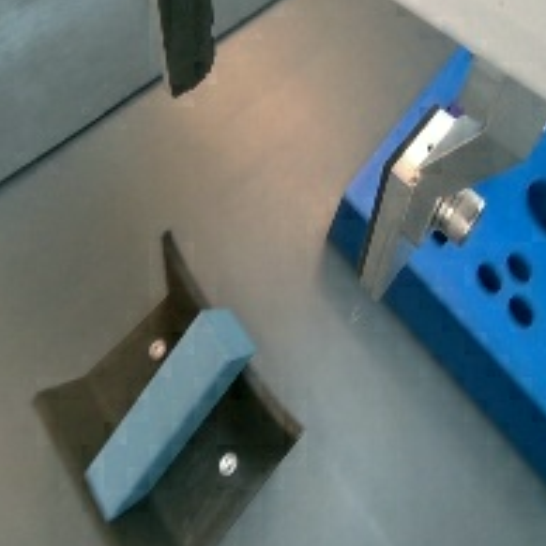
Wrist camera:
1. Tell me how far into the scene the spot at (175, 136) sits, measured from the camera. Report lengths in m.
Around 0.380 meters
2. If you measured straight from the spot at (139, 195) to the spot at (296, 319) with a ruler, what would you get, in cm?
Around 14.9 centimeters
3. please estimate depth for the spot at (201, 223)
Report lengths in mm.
Around 356 millimeters
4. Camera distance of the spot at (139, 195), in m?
Around 0.355 meters
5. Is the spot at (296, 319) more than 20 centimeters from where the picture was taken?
Yes
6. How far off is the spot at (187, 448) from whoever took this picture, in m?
Around 0.291 meters
